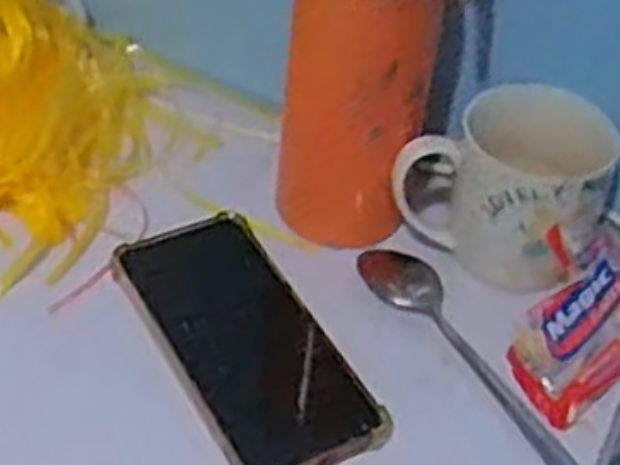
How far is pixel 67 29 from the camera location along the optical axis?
0.73 m

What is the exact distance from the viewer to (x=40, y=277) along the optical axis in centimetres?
63.2

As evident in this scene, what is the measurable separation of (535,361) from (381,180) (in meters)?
0.13

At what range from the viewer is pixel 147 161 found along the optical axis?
2.288 feet

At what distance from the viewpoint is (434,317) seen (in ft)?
2.05

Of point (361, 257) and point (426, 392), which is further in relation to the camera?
point (361, 257)

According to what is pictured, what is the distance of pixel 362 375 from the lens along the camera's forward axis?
59.3cm

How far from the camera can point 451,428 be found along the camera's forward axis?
57.1 centimetres

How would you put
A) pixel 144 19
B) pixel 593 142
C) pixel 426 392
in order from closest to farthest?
pixel 426 392 → pixel 593 142 → pixel 144 19

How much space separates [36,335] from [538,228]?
0.876 ft

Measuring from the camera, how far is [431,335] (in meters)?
0.62

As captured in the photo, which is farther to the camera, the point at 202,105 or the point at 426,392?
the point at 202,105

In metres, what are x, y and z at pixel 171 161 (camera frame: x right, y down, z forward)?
(-0.083, -0.043, 0.699)

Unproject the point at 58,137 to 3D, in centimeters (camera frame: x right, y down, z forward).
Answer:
(-14.5, -5.5, 66.9)

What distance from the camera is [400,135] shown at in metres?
0.62

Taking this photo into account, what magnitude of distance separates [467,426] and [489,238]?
0.11 meters

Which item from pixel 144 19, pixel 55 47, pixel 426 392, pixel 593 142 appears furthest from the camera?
pixel 144 19

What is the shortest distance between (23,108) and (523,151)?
0.29 meters

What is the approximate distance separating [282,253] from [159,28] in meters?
0.29

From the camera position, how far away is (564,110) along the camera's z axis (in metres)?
0.65

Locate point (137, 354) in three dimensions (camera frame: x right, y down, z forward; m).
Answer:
(-0.088, 0.062, 0.597)

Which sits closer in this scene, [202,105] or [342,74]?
[342,74]

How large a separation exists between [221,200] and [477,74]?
0.17 m
